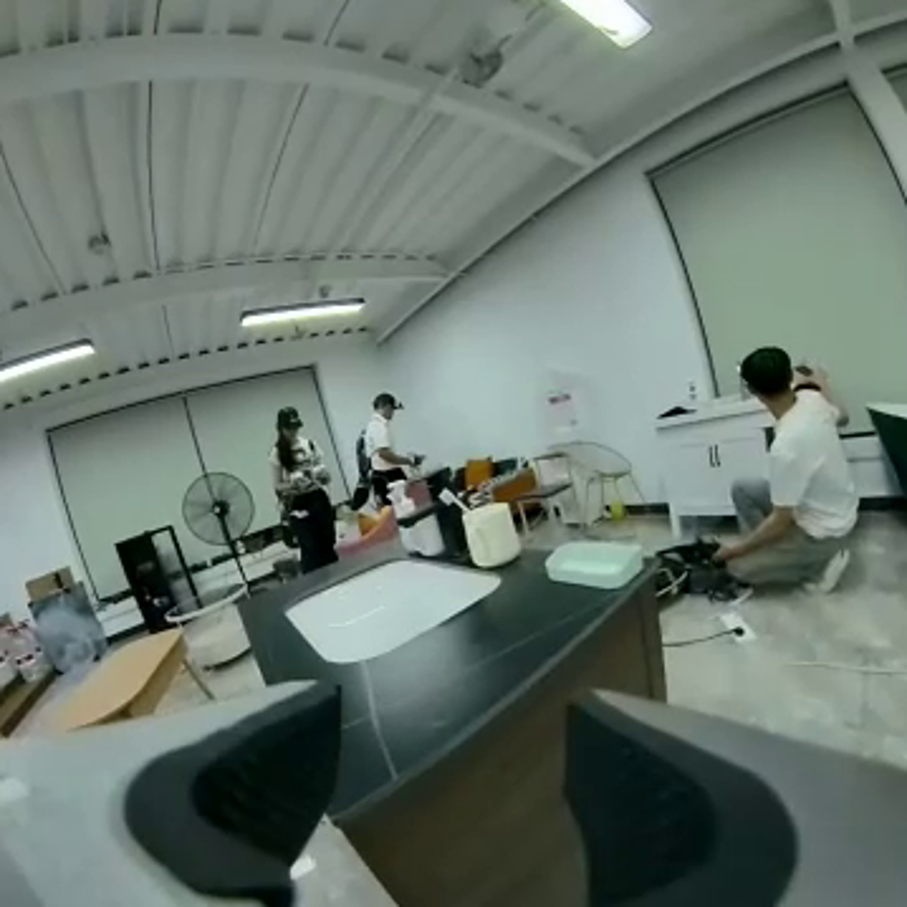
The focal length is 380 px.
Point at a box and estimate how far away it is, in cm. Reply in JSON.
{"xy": [597, 567], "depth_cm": 46.5}
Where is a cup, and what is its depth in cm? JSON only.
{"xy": [493, 534], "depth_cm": 61.3}
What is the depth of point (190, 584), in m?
3.627
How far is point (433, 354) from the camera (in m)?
4.447
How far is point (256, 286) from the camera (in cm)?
262.5
